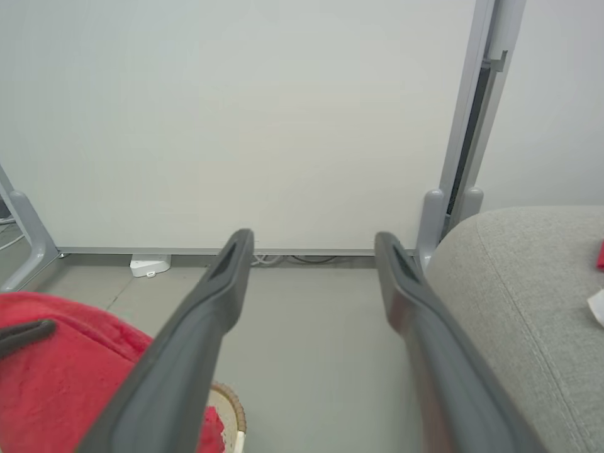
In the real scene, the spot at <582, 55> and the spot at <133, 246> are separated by 100.7 centimetres, point to point.
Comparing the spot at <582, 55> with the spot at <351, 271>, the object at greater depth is the spot at <351, 271>.
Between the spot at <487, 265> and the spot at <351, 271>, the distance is 49.4 centimetres.
